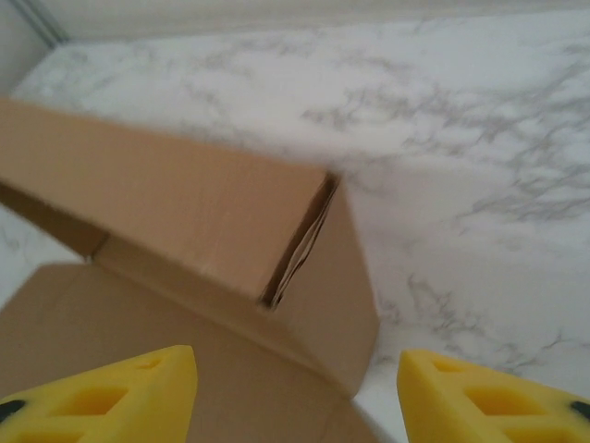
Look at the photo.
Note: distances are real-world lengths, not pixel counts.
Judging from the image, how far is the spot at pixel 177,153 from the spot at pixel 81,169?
5.0 cm
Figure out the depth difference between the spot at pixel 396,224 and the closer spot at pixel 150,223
15.5 cm
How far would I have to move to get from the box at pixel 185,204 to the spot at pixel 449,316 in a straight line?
19.1 cm
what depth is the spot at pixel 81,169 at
16.5 cm
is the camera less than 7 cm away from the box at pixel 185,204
nope
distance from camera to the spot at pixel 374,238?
28.7 cm
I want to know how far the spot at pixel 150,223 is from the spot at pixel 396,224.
20.4 cm
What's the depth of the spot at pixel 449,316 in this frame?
24.0 cm
